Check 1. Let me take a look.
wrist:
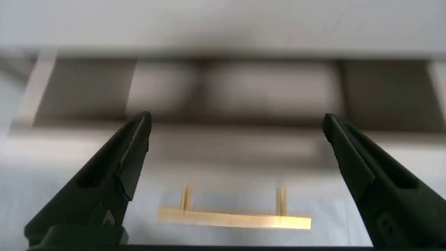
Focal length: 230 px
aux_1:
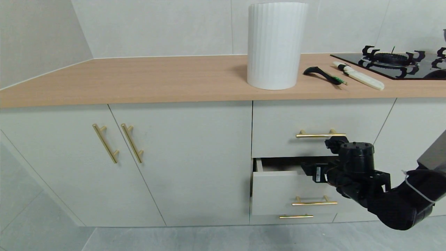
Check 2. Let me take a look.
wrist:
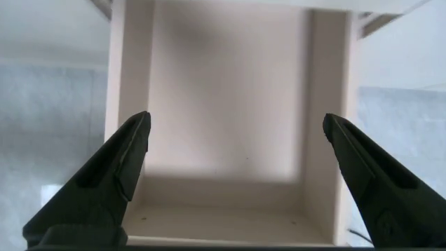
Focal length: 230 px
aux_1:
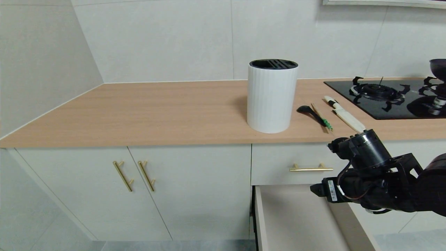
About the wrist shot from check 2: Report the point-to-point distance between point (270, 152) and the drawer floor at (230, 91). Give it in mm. About 142 mm.
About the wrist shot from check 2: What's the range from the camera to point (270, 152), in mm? About 443 mm.
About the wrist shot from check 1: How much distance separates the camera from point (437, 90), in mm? About 174 mm.
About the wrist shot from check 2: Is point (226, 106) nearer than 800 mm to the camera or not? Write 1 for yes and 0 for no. 1
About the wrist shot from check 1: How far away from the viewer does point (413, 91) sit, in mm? About 199 mm.
